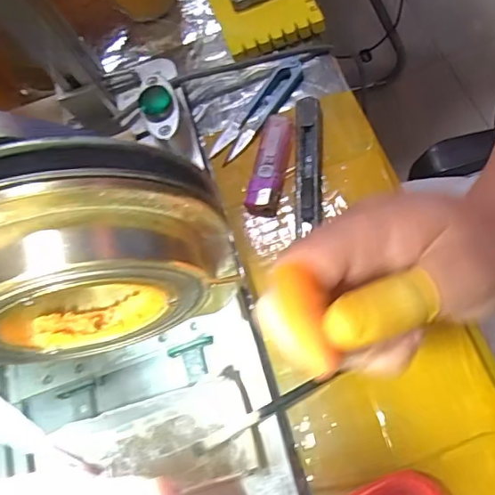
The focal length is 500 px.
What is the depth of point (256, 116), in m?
0.393
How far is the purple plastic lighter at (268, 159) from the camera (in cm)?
37.6
